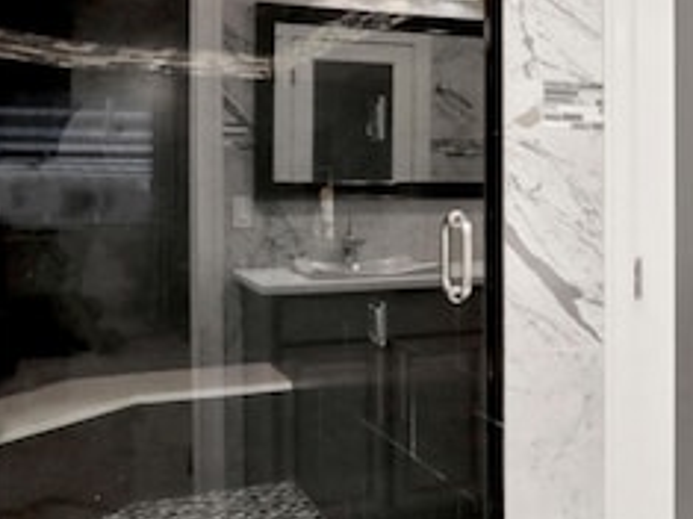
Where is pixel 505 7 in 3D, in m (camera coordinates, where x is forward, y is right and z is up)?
(1.99, 0.33, 0.52)

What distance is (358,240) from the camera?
202 cm

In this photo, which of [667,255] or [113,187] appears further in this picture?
[667,255]

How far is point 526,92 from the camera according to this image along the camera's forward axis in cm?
202

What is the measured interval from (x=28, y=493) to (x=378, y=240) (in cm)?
75

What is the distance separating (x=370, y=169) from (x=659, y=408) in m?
0.87

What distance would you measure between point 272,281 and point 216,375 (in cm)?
20

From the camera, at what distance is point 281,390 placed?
199cm

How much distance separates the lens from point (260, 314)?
1.96 m

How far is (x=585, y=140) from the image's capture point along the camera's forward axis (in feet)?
6.79

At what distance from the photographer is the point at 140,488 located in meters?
1.94

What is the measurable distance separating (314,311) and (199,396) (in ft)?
0.84

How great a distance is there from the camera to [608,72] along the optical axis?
2.08 meters

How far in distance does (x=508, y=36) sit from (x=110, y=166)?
80 centimetres

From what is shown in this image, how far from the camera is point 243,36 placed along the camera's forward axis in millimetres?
1884

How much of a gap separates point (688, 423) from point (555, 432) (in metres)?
0.40

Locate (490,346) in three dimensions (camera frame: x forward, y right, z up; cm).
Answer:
(208, 31, -18)

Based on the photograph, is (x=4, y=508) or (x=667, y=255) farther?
(x=667, y=255)

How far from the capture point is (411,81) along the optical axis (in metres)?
2.00

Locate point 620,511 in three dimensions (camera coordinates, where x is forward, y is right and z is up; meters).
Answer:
(2.16, 0.61, -0.56)

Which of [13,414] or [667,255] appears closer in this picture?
[13,414]
